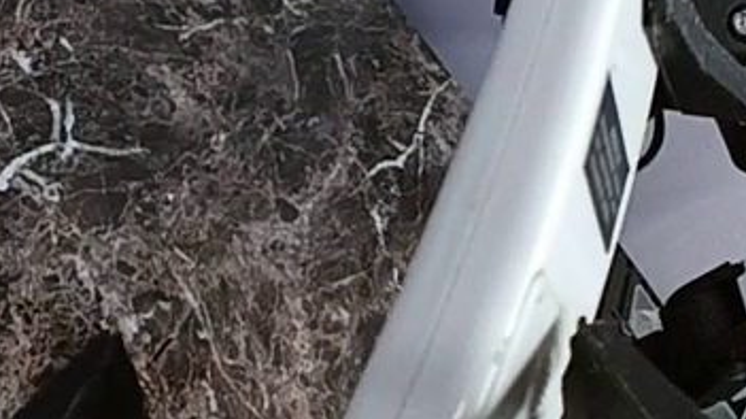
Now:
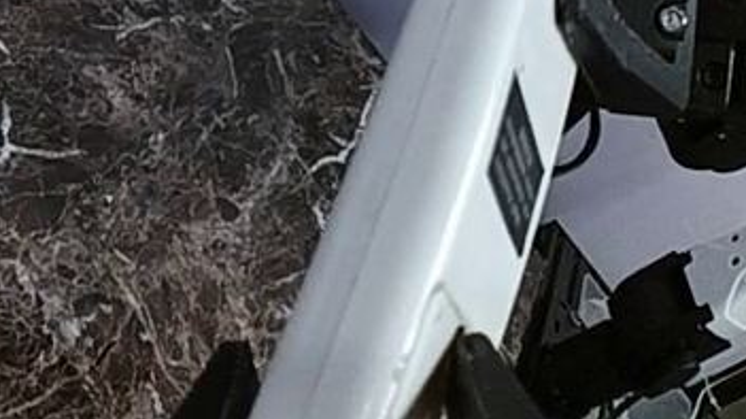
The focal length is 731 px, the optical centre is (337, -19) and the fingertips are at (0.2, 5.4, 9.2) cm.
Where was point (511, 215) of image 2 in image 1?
[601, 210]
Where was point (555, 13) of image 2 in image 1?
[643, 16]
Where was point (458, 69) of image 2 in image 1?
[556, 67]
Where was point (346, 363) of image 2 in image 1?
[449, 345]
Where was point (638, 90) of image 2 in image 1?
[713, 92]
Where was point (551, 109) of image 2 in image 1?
[637, 109]
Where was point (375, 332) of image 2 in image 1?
[478, 316]
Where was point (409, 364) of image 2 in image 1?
[509, 348]
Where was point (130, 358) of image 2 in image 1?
[187, 355]
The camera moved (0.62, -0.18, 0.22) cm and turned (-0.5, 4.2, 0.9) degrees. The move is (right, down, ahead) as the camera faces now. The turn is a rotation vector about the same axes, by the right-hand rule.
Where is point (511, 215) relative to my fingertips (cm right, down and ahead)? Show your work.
In image 1: (601, 210)
Lens distortion: too large to triangulate
Depth ≈ 10.5 cm
Right of the camera ≈ 2.6 cm
Down from the camera ≈ 3.6 cm
Offset = (right, down, depth) − fingertips = (2.6, 3.6, 10.5) − (0.2, 5.4, 9.2) = (2.4, -1.8, 1.3) cm
Between the fingers? no
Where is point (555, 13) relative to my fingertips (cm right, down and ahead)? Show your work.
In image 1: (643, 16)
Lens distortion: too large to triangulate
Depth ≈ 11.9 cm
Right of the camera ≈ 3.7 cm
Down from the camera ≈ 0.5 cm
Offset = (right, down, depth) − fingertips = (3.7, 0.5, 11.9) − (0.2, 5.4, 9.2) = (3.5, -4.9, 2.7) cm
Between the fingers? no
